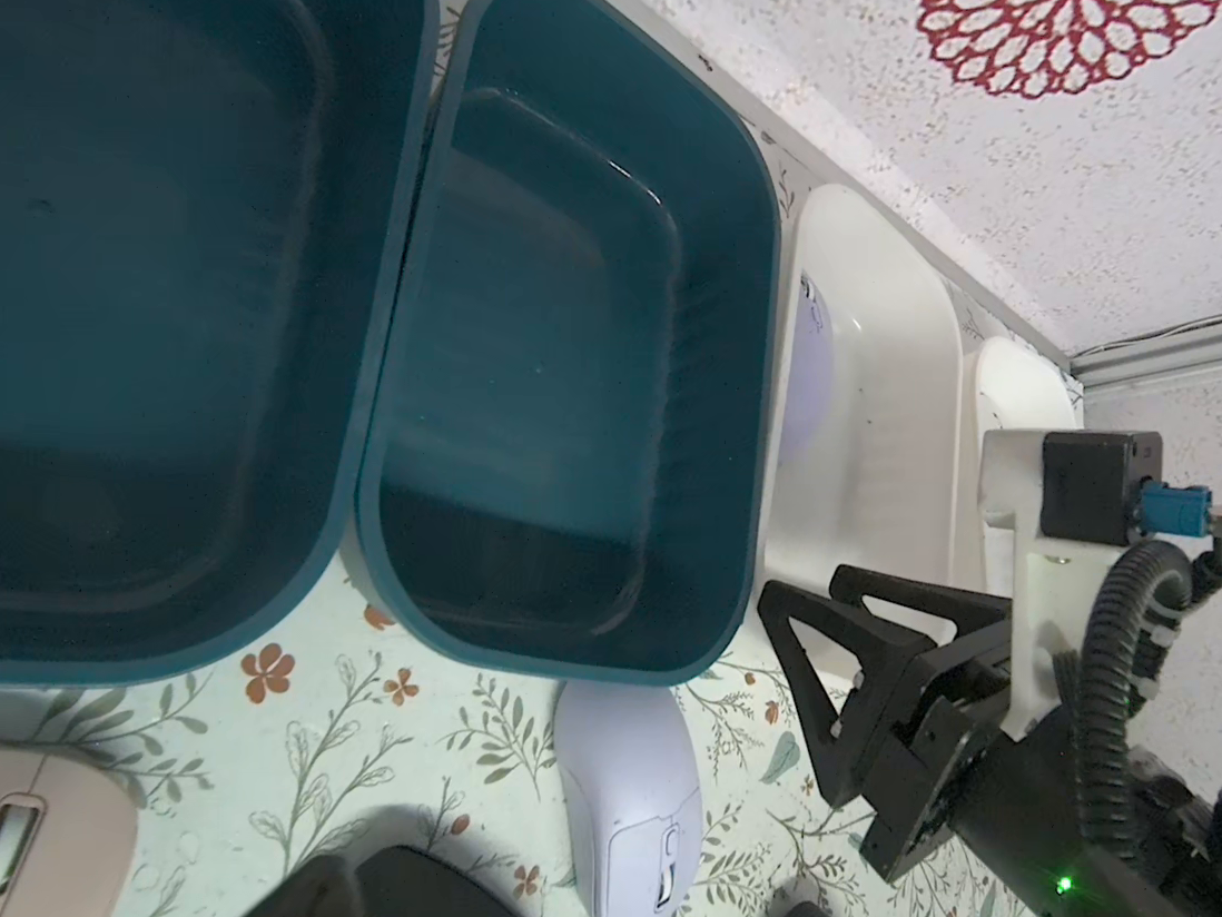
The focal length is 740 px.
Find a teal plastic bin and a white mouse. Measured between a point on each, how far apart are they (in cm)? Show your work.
Teal plastic bin: pixel (561, 472), depth ≈ 33.8 cm
White mouse: pixel (634, 811), depth ≈ 30.2 cm
Gap across the image ≈ 13.4 cm
Depth gap = 33.8 - 30.2 = 3.6 cm
Distance = sqrt(gap across the image^2 + depth gap^2) = sqrt(13.4^2 + 3.6^2) = 13.9 cm
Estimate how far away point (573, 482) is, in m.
0.341
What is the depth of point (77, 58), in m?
0.235
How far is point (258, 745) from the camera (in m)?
0.245
